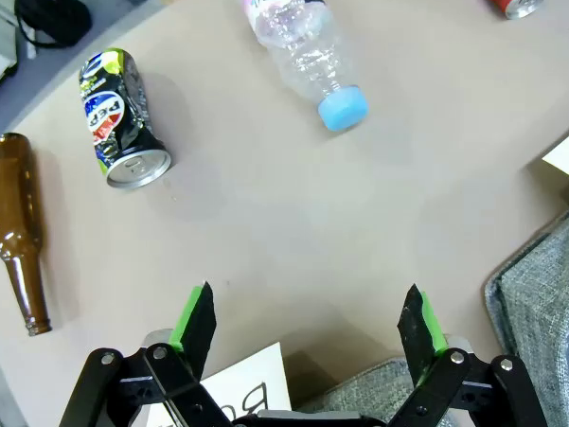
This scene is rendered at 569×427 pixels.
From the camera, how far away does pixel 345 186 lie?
217 mm

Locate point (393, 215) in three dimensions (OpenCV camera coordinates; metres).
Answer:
(0.070, 0.001, 0.213)

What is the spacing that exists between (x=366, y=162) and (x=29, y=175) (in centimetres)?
25.7

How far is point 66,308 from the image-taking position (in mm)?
202

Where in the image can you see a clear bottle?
(307, 48)

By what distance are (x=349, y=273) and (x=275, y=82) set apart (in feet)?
0.46

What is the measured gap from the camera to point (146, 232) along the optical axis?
8.34 inches

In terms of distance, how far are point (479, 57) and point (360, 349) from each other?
24.4 cm

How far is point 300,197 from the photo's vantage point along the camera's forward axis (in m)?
0.22

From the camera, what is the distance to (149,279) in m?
0.21

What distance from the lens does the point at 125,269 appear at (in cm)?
20.7

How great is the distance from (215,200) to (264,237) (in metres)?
0.04

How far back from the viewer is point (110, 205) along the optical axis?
0.22 meters

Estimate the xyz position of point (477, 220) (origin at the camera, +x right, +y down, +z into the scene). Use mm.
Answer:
(132, 4, 209)

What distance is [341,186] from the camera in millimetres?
217
